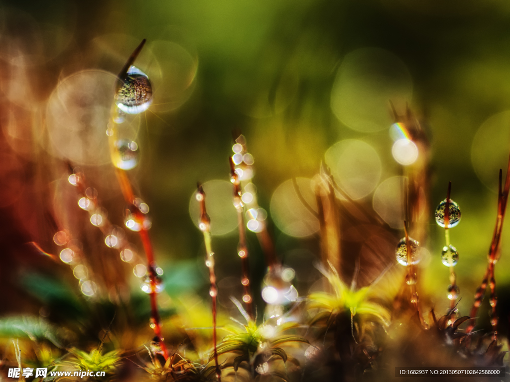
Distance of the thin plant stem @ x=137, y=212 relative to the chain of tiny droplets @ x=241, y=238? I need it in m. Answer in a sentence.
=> The vector from the chain of tiny droplets @ x=241, y=238 to the thin plant stem @ x=137, y=212 has a length of 0.008m.
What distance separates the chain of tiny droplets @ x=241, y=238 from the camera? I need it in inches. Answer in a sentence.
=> The chain of tiny droplets @ x=241, y=238 lies at roughly 1.2in from the camera.
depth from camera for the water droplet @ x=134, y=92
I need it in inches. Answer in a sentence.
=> Looking through the camera, the water droplet @ x=134, y=92 is about 1.2in away.
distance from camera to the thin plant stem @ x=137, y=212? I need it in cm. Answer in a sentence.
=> In this image, the depth of the thin plant stem @ x=137, y=212 is roughly 2.8cm.
